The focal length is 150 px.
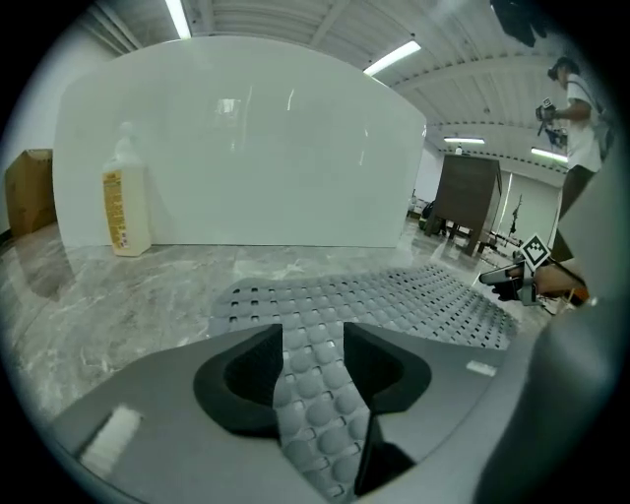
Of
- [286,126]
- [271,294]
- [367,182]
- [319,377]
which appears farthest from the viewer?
[367,182]

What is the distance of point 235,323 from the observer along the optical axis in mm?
162

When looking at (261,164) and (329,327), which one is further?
(261,164)

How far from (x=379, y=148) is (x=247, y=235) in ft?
1.52

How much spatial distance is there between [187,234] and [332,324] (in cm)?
38.9

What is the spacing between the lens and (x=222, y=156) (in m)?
0.27

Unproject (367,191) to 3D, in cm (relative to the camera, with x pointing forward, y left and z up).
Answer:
(43.3, -16.6, 18.5)

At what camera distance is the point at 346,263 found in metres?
0.38

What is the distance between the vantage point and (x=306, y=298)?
0.23 meters

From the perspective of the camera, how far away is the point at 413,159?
44.5 centimetres

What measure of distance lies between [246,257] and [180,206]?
20.8 cm

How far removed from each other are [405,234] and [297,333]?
1031 mm

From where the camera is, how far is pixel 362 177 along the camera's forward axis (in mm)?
406

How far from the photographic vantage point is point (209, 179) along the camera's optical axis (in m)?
0.28

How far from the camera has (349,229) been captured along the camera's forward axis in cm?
47.2

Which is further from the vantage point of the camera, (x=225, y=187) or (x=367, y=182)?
(x=367, y=182)

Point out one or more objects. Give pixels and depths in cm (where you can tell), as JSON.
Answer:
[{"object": "soap bottle", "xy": [127, 196]}, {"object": "cardboard box", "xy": [30, 187]}, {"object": "white bathtub", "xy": [246, 148], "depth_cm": 27.8}]

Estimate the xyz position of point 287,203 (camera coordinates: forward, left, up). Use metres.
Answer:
(0.368, 0.068, 0.121)
